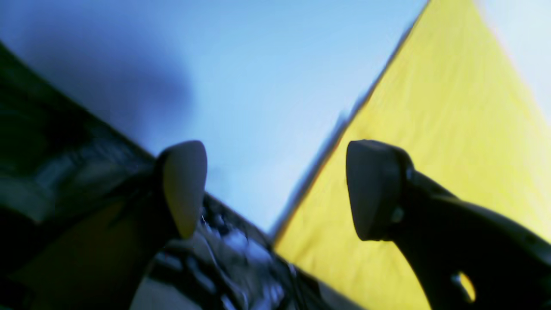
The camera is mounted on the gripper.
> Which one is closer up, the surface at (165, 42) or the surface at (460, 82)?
the surface at (165, 42)
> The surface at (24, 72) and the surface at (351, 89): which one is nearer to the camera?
the surface at (24, 72)
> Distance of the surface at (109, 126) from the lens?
17.5 centimeters
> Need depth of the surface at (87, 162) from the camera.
16.8 centimeters
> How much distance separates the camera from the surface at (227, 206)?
19.0 centimeters
